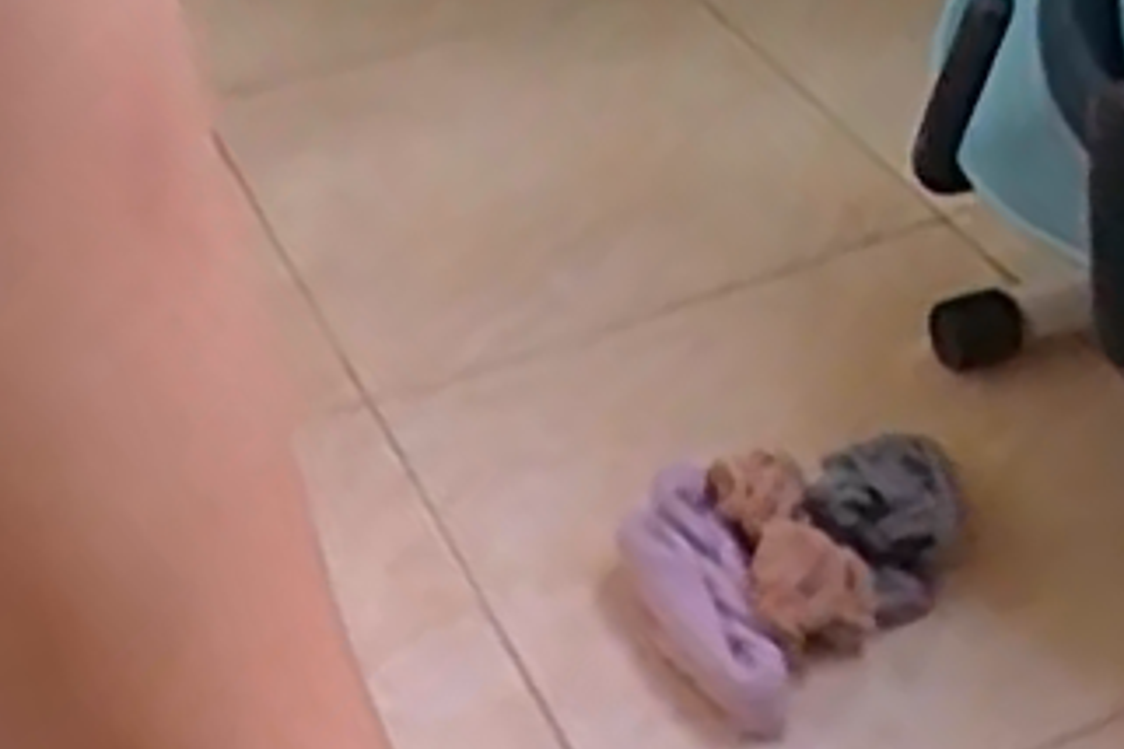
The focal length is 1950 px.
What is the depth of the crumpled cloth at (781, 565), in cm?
72.9
